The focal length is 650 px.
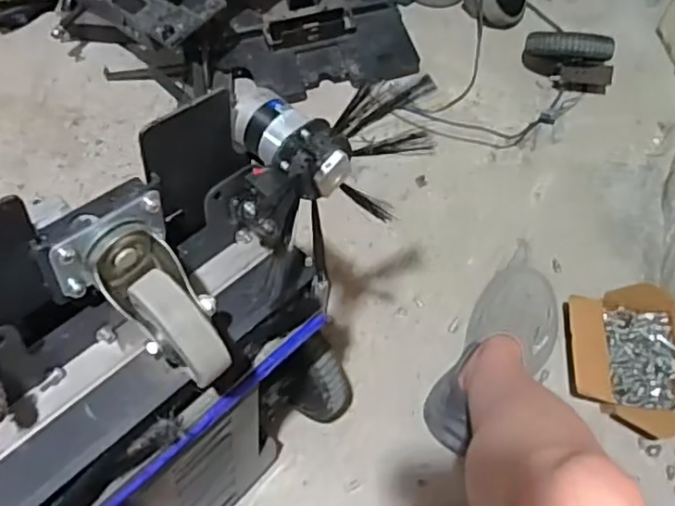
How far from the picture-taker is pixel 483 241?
3.697ft

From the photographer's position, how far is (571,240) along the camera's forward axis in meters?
1.137

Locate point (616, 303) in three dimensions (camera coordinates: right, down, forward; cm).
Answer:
(43.5, 7.0, 103.7)

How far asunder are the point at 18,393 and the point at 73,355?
0.158 feet

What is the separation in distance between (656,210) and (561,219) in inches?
6.74

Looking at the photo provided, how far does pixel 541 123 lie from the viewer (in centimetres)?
124.3

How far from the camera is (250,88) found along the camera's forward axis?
1.255 meters

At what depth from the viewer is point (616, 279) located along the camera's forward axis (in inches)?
43.11

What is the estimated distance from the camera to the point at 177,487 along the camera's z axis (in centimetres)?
70.2

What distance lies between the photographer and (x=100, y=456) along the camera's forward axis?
0.530 meters

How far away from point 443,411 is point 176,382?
1.572ft

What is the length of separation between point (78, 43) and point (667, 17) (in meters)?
1.249

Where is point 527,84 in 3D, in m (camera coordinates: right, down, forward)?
(0.388, -0.351, 1.293)

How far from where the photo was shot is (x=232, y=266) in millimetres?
629

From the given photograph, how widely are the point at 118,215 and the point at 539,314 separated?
67.4cm

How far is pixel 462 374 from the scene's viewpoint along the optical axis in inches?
36.64

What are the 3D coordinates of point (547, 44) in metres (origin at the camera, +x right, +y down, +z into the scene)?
(0.404, -0.407, 1.208)
